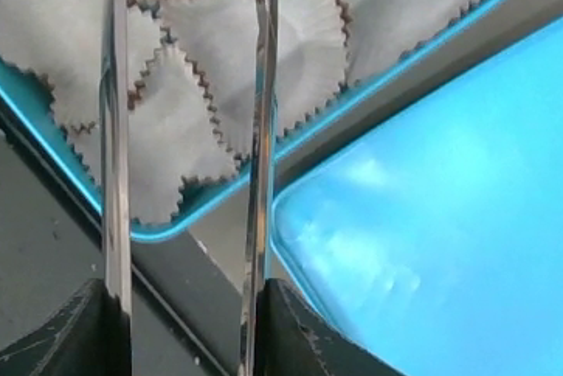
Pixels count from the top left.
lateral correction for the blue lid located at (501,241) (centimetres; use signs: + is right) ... 15
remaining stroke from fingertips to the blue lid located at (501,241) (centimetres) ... 10
